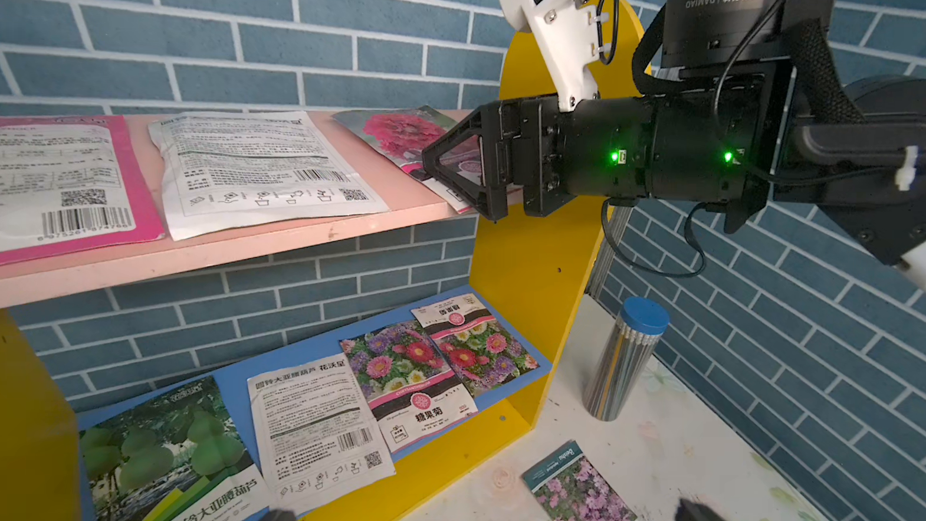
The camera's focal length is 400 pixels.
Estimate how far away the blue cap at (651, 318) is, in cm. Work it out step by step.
True size: about 6.8 cm
Endpoints: (622, 308), (668, 324)
Size in the image = sqrt((668 - 622)^2 + (324 - 308)^2) = 49 px
Distance from the camera = focal length * true size / size in the image = 400 * 6.8 / 49 = 55.5 cm
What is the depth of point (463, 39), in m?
0.533
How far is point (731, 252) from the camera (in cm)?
70.9
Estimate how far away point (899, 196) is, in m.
0.162
